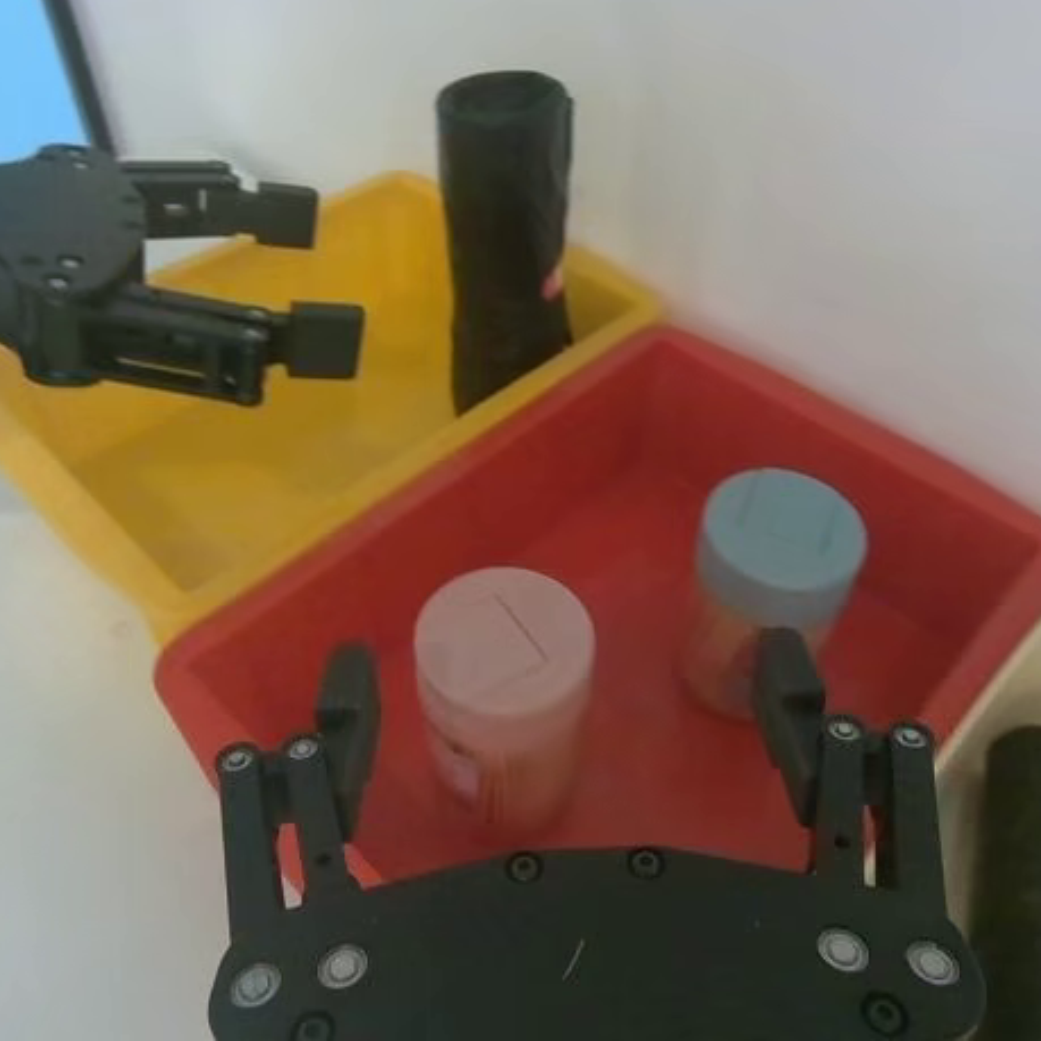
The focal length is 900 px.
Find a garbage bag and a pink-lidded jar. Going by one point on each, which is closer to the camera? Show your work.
Garbage bag: pixel (506, 225), depth ~ 31.7 cm
Pink-lidded jar: pixel (506, 692), depth ~ 23.3 cm
Depths: 23.3 < 31.7
Closer to the camera: pink-lidded jar
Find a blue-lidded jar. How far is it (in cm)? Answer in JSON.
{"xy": [776, 577], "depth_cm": 26.0}
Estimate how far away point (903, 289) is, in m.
0.31
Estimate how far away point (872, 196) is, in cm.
30.4
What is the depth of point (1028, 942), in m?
0.24
